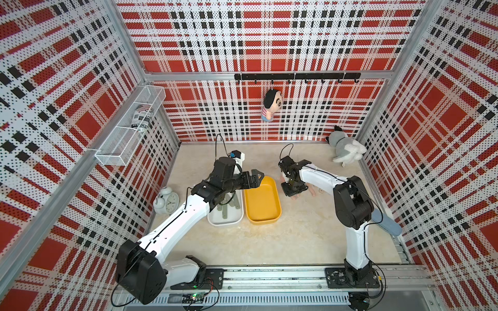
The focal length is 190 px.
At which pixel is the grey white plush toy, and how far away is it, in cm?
(348, 150), 104.1 cm
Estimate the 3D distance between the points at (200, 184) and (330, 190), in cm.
40.2
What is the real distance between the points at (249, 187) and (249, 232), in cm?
30.1
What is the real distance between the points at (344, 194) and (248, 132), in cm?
83.0
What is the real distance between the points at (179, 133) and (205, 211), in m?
0.84
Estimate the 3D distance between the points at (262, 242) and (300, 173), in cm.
37.7
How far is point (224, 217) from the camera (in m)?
0.91
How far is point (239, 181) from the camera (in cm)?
68.1
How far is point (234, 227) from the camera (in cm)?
89.5
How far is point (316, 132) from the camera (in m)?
1.25
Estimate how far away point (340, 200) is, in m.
0.54
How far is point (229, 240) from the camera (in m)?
0.86
